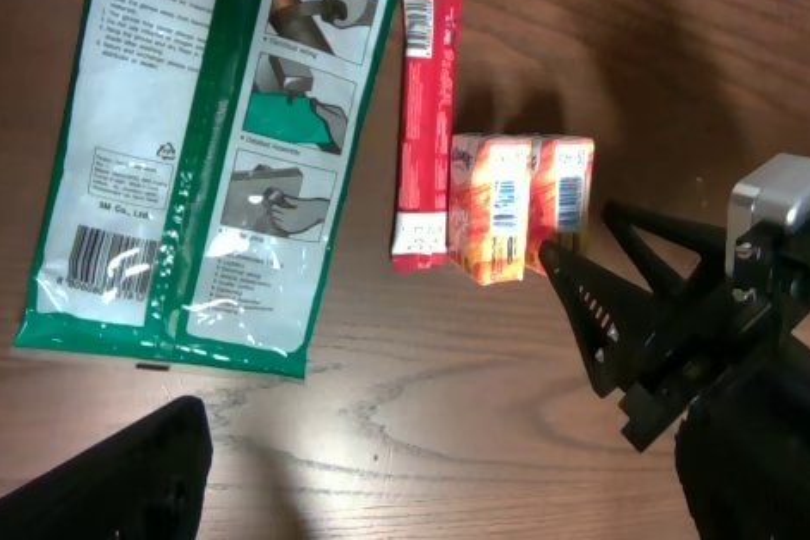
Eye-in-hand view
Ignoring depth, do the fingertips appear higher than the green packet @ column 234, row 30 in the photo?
No.

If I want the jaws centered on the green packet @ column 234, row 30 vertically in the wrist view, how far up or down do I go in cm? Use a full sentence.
Measured in the wrist cam image, the green packet's vertical distance from the end effector's aim line is 4.2 cm up.

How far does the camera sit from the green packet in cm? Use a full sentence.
The distance from the camera to the green packet is 26.0 cm.

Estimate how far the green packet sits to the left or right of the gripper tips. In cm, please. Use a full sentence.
In the left-right direction, the green packet is displaced from the claw by 9.6 cm left.

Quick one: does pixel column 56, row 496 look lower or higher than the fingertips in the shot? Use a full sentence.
Pixel column 56, row 496 is lower in the shot.

